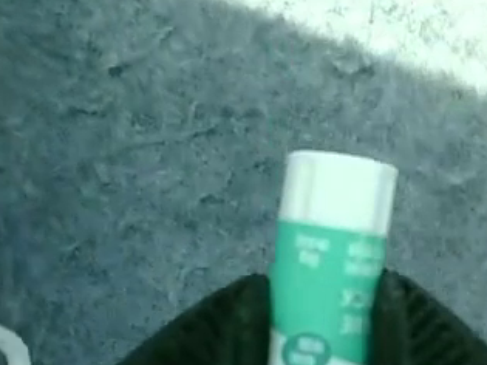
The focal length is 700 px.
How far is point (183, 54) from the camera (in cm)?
23.6
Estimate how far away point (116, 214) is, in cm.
24.5
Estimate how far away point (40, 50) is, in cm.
23.7
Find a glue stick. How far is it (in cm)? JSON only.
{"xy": [331, 242], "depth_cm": 12.1}
